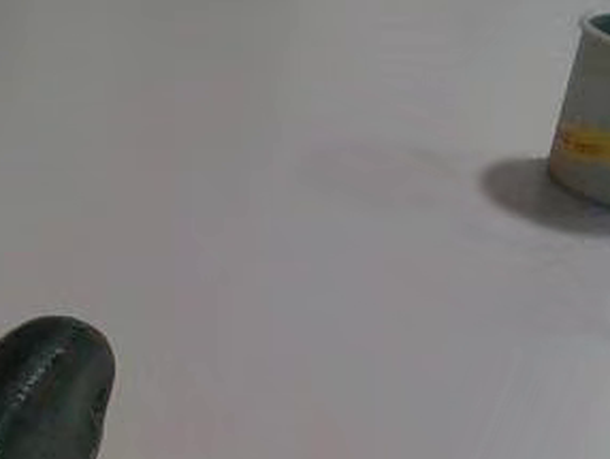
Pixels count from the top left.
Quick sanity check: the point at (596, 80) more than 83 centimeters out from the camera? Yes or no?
No.
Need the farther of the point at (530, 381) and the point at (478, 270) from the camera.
The point at (478, 270).
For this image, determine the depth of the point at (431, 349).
31.6 centimeters.
